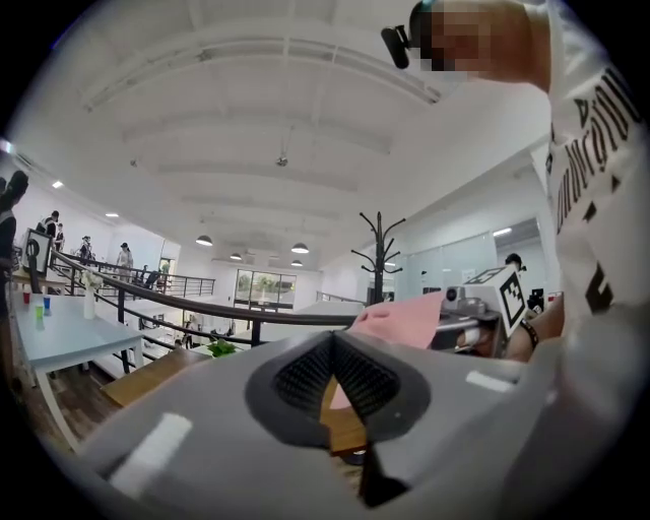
In this image, the depth of the spot at column 321, row 226 is roughly 5.53 meters.
The real-world distance between the spot at column 447, row 224 and the spot at column 352, row 298 is approximately 2.94 meters.
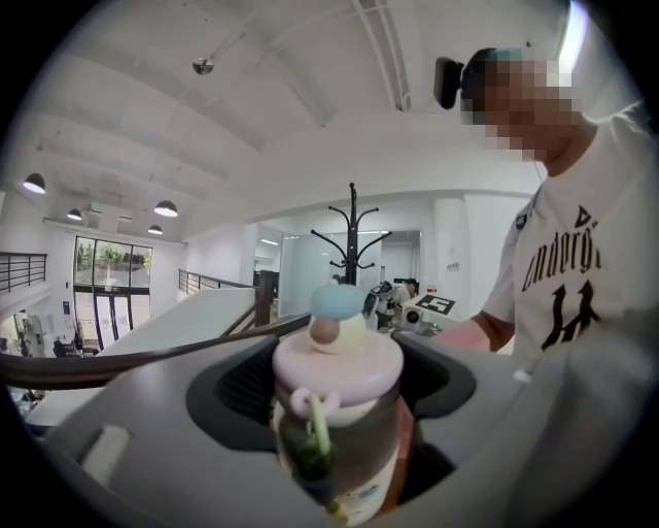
In this image, the depth of the spot at column 472, row 197 is roughly 1.16 meters.
The real-world distance between the spot at column 286, row 281 and the spot at column 446, row 286 is approximately 3.71 meters.
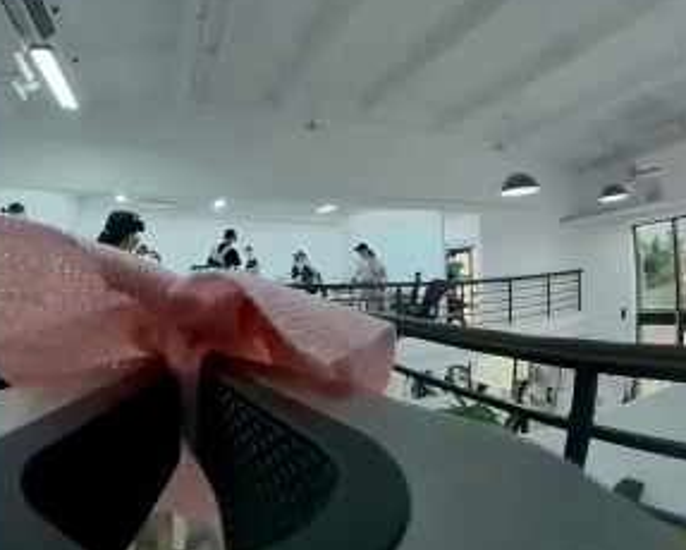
In this image, the depth of the spot at column 72, row 29 is roughly 2.18 meters.
The real-world distance between the spot at column 467, row 345 and the spot at column 194, row 108 is approximately 4.44 meters.
